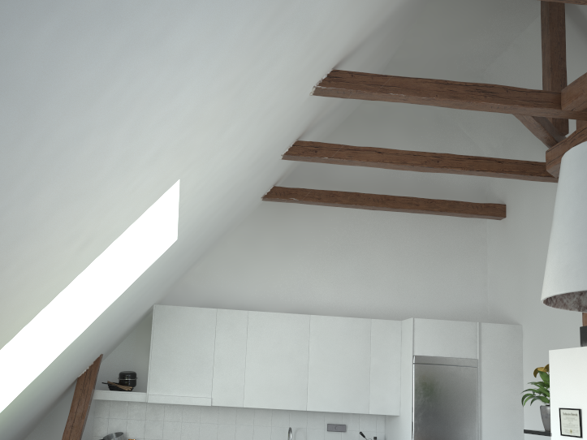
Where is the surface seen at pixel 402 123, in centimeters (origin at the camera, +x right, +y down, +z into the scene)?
(118, -105, 804)

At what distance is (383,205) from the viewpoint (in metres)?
7.31

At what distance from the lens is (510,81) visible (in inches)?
275

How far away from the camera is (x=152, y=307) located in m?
6.78

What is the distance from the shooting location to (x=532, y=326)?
6.75 meters

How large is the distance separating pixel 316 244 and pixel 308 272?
31 cm

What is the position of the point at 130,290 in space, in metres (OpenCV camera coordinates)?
(-1.12, 0.48, 4.87)

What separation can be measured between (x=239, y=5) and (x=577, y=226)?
1276 millimetres

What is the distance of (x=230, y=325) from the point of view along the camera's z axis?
22.2 feet

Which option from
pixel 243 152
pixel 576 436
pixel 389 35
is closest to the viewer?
pixel 243 152

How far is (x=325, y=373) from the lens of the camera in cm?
680

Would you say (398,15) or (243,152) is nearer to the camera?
(243,152)

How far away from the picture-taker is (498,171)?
613 cm

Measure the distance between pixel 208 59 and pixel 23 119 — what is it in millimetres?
908

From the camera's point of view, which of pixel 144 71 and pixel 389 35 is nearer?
pixel 144 71

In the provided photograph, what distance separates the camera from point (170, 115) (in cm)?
255

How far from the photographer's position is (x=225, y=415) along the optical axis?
7.00 metres

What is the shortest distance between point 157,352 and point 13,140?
5151 millimetres

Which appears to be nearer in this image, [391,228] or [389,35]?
[389,35]

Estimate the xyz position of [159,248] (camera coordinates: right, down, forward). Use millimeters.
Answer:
(-903, 188, 4803)

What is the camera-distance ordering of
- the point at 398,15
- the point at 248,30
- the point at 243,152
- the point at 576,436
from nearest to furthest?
the point at 248,30 → the point at 243,152 → the point at 576,436 → the point at 398,15

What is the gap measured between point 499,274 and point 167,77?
5.94 m

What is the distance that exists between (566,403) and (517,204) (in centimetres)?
280
